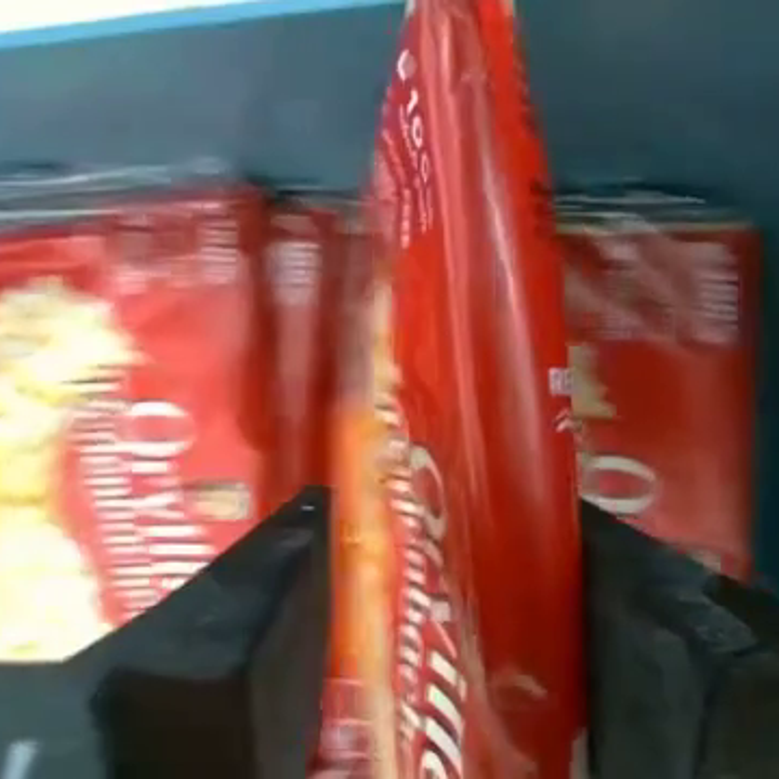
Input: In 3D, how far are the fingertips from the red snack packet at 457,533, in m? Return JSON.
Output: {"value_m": 0.027}
